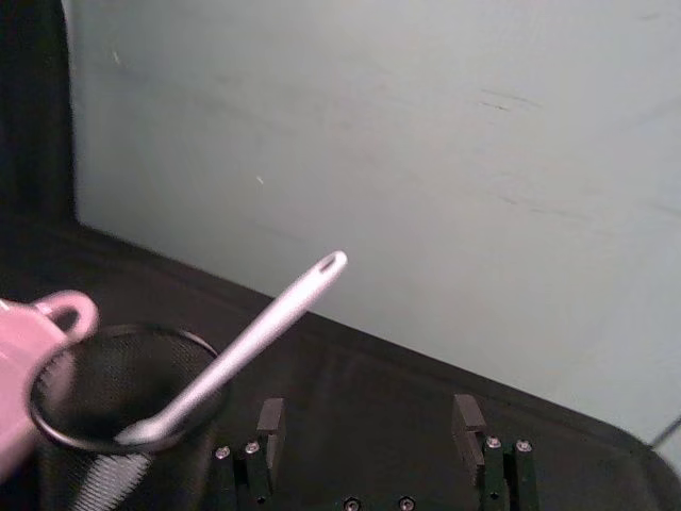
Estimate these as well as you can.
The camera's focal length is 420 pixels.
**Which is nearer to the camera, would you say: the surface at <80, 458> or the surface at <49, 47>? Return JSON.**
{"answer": "surface at <80, 458>"}

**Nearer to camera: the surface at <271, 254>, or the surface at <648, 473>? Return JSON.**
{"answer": "surface at <648, 473>"}

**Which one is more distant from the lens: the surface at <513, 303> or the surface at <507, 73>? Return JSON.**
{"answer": "surface at <513, 303>"}

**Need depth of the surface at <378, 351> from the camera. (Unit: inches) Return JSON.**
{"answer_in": 18}

